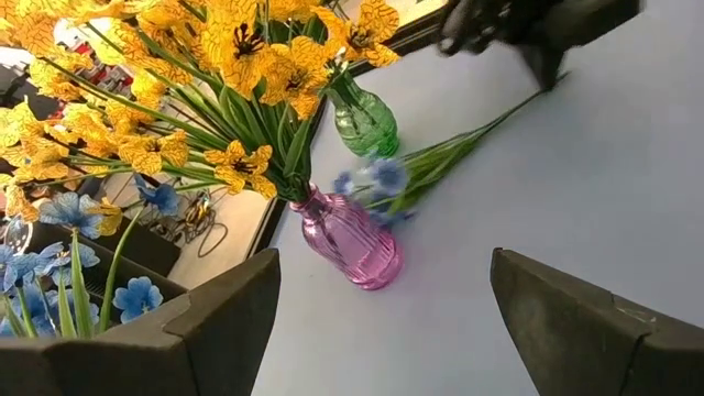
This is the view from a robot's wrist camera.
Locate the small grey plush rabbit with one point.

Not visible.

